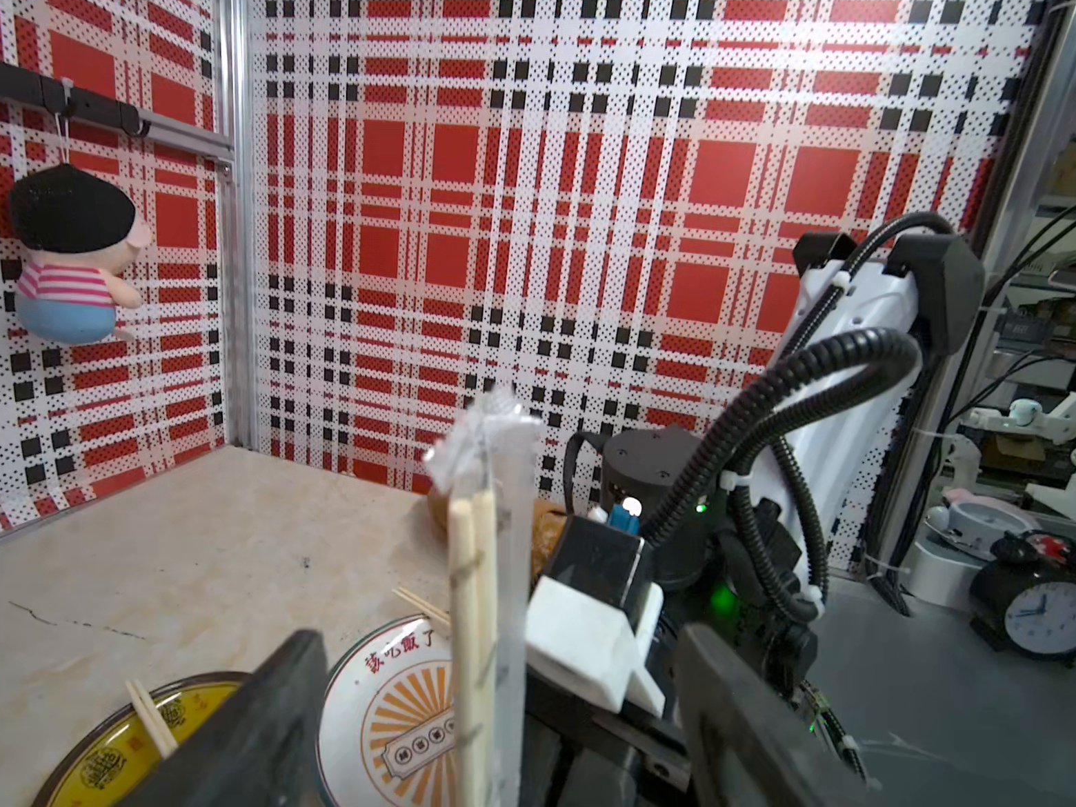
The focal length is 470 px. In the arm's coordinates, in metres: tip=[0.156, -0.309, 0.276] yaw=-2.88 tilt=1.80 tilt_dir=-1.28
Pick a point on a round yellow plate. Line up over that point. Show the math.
Round yellow plate: at (106, 765)
Spot straight below the gripper: (496, 670)
Error right in the image ~ -0.239 m
Error up in the image ~ 0.164 m, after correcting for the viewing angle (in raw pixels, the point is below the landing spot)
Image right, in the arm's axes = (cos(yaw), sin(yaw)) = (cos(-2.88), sin(-2.88)) = (-0.966, -0.259)
Image up, in the arm's axes = (-sin(yaw), cos(yaw)) = (0.259, -0.966)
Move = error right * image right + error up * image up = -0.239 * (-0.966, -0.259) + 0.164 * (0.259, -0.966) = (0.273, -0.097) m
Target = tip + move = (0.156, -0.309) + (0.273, -0.097) = (0.429, -0.406) m
Length of the move = sqrt(0.273**2 + (-0.097)**2) = 0.290 m
Lined up already (within 0.02 m)? 0.290 >= 0.02, so no
